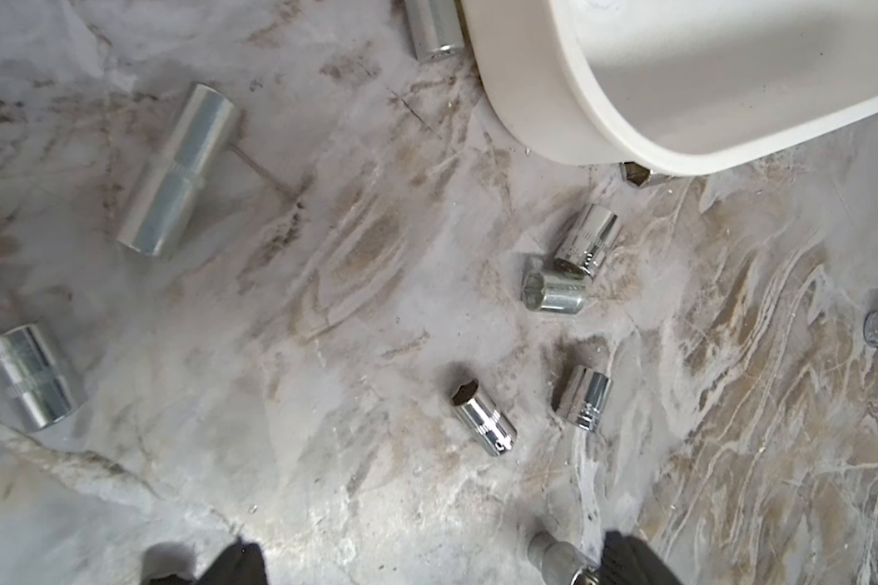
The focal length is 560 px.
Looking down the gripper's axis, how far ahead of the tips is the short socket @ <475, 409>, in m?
Approx. 0.089 m.
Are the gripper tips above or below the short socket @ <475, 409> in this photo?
Below.
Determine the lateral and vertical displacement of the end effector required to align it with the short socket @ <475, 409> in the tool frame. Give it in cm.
1.4 cm to the right and 4.6 cm down.
